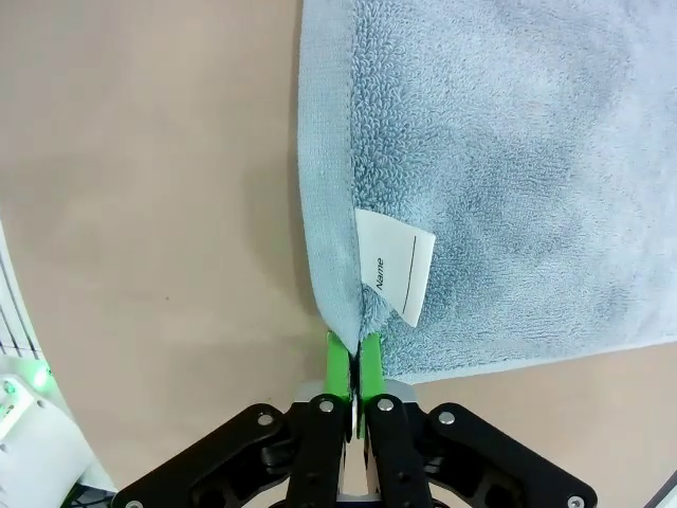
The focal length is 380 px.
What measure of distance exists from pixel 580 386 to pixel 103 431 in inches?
10.88

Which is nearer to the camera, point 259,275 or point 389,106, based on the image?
point 389,106

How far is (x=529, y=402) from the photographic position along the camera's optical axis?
0.603ft

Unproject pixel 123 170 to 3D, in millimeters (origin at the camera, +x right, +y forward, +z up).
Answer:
(-79, 122, 33)

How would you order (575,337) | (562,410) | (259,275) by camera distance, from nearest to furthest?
(259,275), (575,337), (562,410)

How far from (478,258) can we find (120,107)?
144 millimetres

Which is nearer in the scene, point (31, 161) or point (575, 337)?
point (31, 161)

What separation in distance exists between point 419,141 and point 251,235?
67 millimetres

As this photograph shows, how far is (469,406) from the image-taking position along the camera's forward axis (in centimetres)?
18.0

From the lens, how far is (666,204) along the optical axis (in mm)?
138

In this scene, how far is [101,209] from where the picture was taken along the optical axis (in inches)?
4.98

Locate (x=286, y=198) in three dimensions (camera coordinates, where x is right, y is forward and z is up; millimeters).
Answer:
(-19, 131, 22)

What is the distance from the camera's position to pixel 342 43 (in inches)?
4.31

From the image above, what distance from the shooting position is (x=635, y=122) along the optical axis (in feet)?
0.402

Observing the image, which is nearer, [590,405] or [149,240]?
[149,240]

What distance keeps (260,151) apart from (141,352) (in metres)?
0.105

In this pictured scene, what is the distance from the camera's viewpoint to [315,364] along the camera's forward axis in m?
0.161

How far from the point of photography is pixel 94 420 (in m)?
0.172

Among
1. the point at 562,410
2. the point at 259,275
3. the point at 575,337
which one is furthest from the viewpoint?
the point at 562,410

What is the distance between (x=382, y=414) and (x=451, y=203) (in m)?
0.073

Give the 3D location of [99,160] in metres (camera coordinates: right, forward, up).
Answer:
(-0.088, 0.119, 0.037)

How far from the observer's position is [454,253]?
13.7cm

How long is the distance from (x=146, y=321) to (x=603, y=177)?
0.202 m
